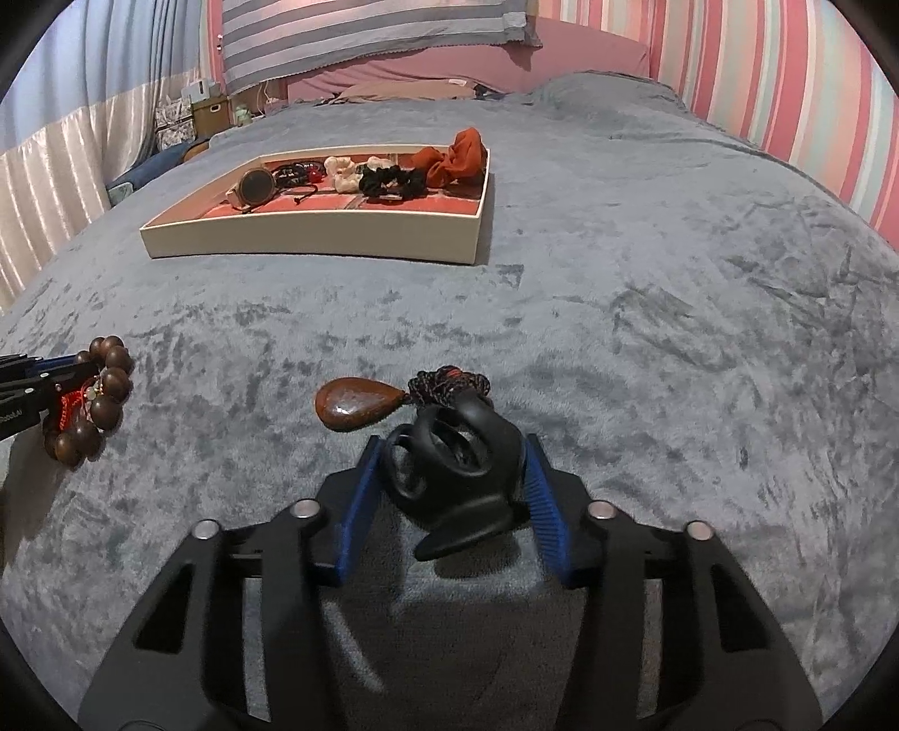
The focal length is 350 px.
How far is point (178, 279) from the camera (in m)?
0.212
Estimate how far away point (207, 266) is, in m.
0.223
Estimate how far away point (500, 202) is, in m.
0.312
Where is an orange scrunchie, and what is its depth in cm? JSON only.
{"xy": [463, 161], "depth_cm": 29.7}
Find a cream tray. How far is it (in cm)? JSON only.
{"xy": [438, 226], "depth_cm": 20.7}
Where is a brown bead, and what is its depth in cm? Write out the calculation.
Position in the image: (348, 404)
Edge pixels: (314, 404), (402, 404)
Size in the image = 402 - 314 = 88 px
Real size ≈ 3.8 cm
Depth = focal length · real size / size in the image = 350 · 3.8 / 88 = 15.1 cm
